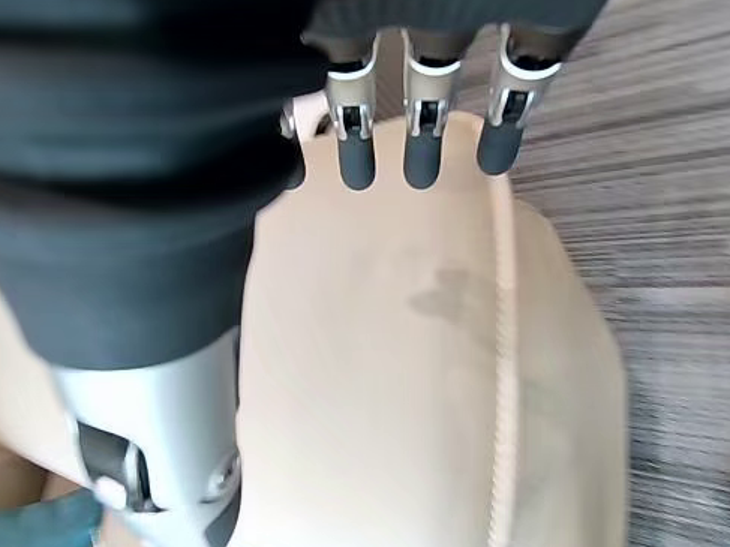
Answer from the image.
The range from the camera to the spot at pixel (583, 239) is 67.1 cm.
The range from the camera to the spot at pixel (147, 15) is 4.3 cm.
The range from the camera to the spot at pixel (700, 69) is 65.7 cm.
